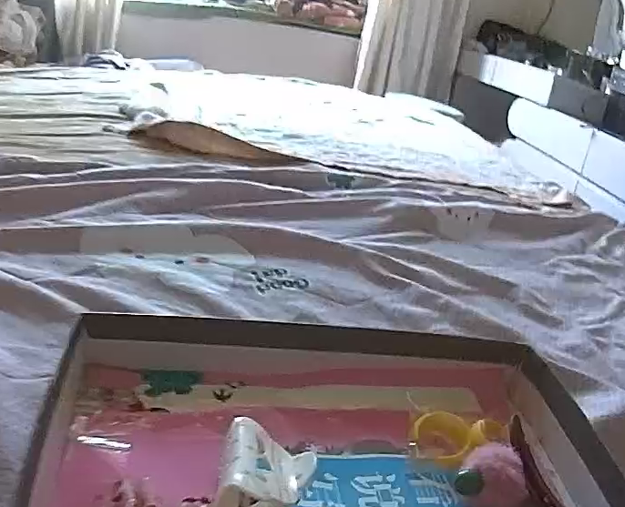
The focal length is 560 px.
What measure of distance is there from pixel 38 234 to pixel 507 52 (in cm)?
267.7

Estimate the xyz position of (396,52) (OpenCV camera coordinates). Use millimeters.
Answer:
(423, -1016, 2663)

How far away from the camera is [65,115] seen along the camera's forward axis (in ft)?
3.116

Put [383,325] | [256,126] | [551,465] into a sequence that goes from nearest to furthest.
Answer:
[551,465]
[383,325]
[256,126]

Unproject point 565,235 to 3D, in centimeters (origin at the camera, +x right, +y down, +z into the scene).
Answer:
(35.4, -3.8, 73.6)

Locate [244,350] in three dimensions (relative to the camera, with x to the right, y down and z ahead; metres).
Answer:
(-0.041, 0.059, 0.336)

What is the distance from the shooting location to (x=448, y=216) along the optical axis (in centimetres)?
65.5

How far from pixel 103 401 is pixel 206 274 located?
0.173 metres

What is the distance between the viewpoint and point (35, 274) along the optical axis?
40.2 centimetres

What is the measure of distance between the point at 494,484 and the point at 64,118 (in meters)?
0.942

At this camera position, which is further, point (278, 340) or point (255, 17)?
point (255, 17)

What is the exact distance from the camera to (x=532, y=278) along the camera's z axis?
0.571m

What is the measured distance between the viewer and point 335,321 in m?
0.420

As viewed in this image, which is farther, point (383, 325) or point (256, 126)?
point (256, 126)

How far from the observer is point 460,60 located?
2817mm

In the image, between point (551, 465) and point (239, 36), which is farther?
point (239, 36)

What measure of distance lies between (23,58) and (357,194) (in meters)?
1.926

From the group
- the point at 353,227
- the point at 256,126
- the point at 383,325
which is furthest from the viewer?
the point at 256,126

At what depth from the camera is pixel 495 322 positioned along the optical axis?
1.429 feet

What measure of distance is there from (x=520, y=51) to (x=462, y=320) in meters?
2.602

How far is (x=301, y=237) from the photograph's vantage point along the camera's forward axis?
1.698 feet

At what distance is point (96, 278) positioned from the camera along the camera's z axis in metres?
0.418

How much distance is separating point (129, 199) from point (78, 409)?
1.019 ft
